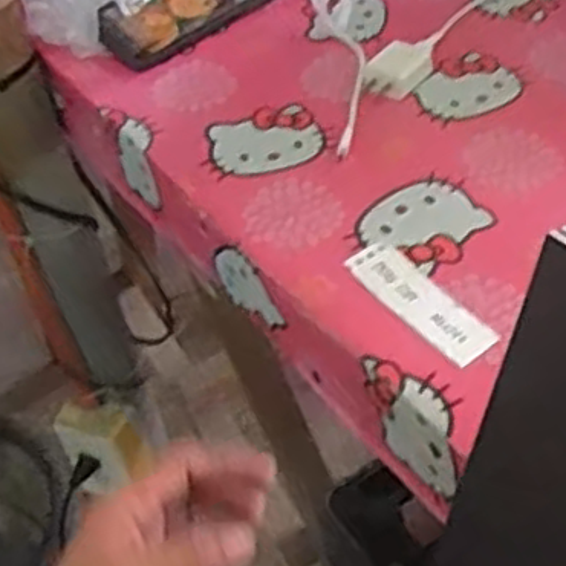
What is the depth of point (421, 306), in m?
0.546
